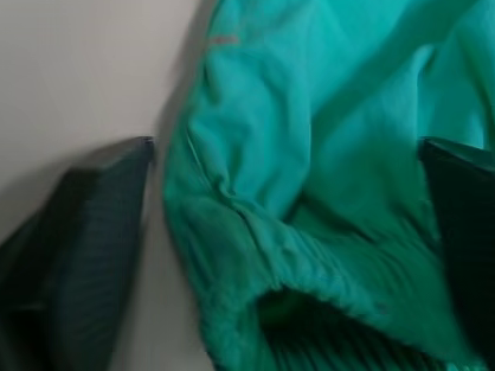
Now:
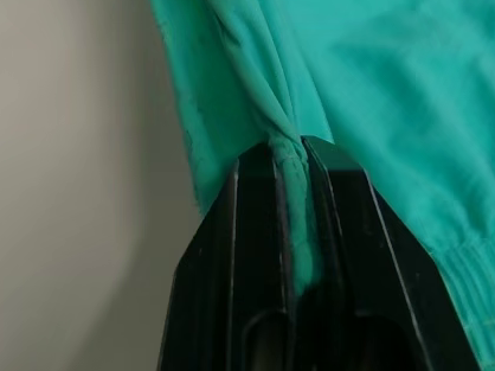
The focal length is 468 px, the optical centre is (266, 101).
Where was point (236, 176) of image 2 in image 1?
on the gripper
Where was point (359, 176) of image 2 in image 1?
on the gripper
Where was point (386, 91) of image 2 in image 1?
hidden
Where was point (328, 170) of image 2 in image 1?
on the gripper
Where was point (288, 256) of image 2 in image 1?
on the gripper
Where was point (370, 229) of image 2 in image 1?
on the gripper
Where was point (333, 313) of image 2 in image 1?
on the gripper
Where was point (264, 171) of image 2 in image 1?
on the gripper
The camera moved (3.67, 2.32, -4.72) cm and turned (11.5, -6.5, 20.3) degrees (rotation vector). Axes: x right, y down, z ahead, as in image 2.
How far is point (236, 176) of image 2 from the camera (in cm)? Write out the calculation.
Same point in image 1: it moves with the camera, so can't triangulate
Depth by eye ≈ 7.3 cm
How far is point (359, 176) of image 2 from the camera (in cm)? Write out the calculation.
Same point in image 1: it moves with the camera, so can't triangulate
Depth by eye ≈ 7.3 cm
